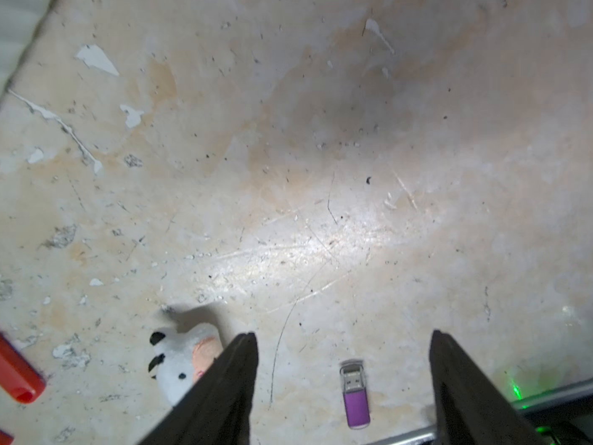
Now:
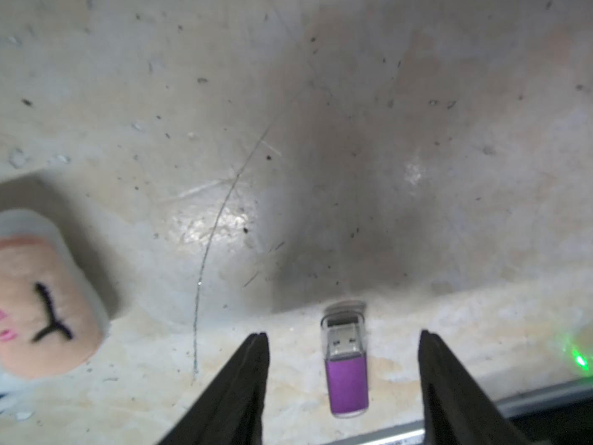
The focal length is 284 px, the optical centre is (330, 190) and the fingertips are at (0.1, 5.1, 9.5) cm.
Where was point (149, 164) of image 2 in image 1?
[257, 297]
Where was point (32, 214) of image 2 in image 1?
[210, 325]
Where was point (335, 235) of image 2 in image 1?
[345, 324]
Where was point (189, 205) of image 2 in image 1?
[274, 314]
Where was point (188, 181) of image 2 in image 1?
[274, 303]
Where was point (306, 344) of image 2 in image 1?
[332, 384]
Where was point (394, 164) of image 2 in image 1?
[371, 289]
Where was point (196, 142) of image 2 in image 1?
[278, 286]
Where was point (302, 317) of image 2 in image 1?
[329, 368]
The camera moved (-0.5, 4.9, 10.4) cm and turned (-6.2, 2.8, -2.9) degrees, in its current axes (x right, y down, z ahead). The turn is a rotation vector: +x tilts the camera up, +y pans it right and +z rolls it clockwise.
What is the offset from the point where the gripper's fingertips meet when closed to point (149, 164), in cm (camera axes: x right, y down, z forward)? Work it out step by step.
Match in image 1: (257, 297)
Lens distortion: small, but non-square pixels can throw off triangulation
Depth ~ 8.5 cm
Right of the camera = (x - centre x) * depth / focal length = (149 - 330) * 8.5 / 284 = -5.4 cm
Down from the camera = (y - centre y) * depth / focal length = (164 - 190) * 8.5 / 284 = -0.8 cm
From the fingertips = (right, down, depth) - fingertips = (-5.4, -0.8, 8.5) - (0.1, 5.1, 9.5) = (-5.5, -5.9, -1.0) cm
Between the fingers? no
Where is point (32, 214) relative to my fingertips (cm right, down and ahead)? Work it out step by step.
Match in image 1: (210, 325)
Lens distortion: small
Corrected for the turn = (210, 325) rotated by (6.2, -2.8, 2.9) degrees = (193, 285)
Parallax in x = 193 - 32 = 161 px
Pixels from centre = 193 - 330 = -137 px
Depth = (focal length * move right - pixels from centre * move ahead) / parallax = (284 * (-0.5) - (-137) * 10.4) / 161 = (-142 - (-1424.8)) / 161 = 1282.8 / 161 = 8.0 cm
Right of the camera = (x - centre x) * depth / focal length = (32 - 330) * 8.0 / 284 = -8.4 cm
Down from the camera = (y - centre y) * depth / focal length = (214 - 190) * 8.0 / 284 = 0.7 cm
From the fingertips = (right, down, depth) - fingertips = (-8.4, 0.7, 8.0) - (0.1, 5.1, 9.5) = (-8.5, -4.4, -1.5) cm
Between the fingers? no
